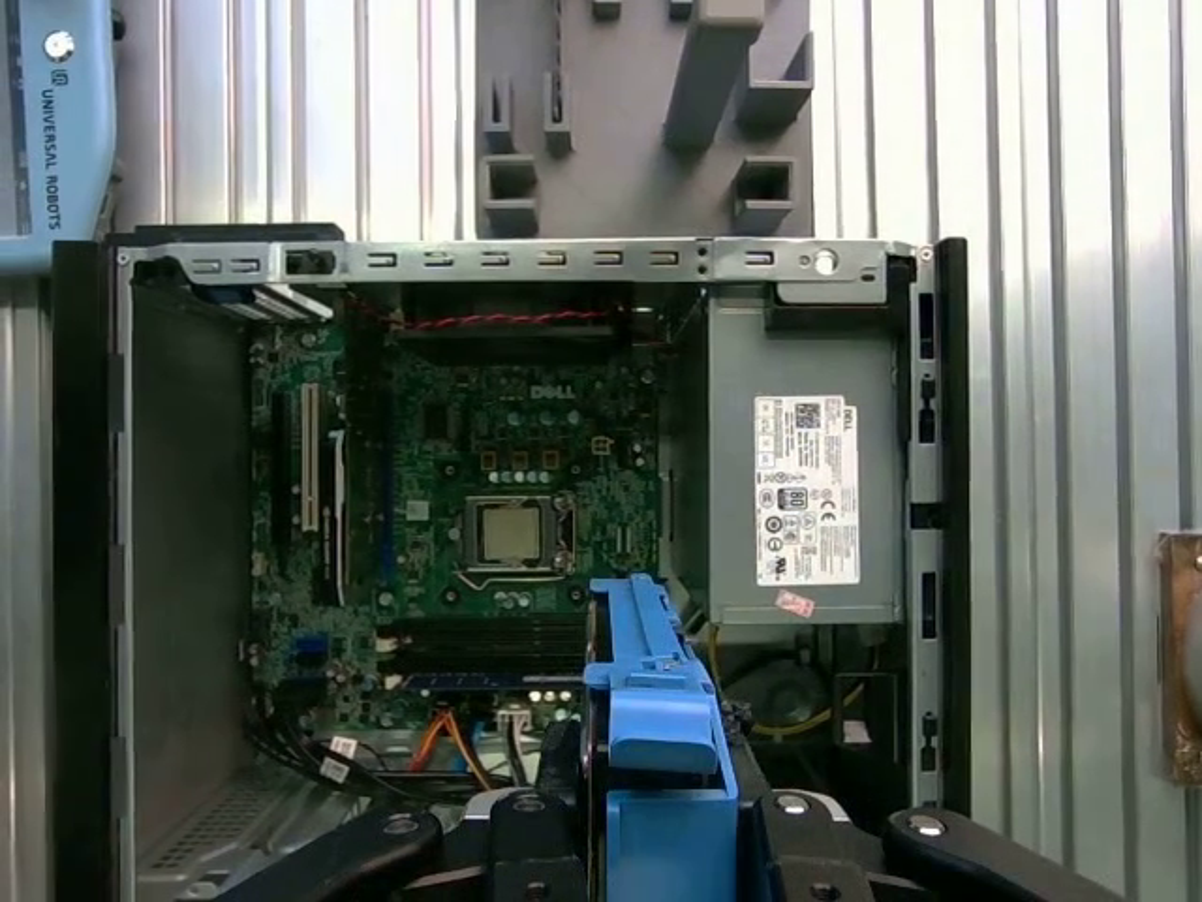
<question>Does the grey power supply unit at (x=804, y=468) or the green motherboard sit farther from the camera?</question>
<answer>The green motherboard</answer>
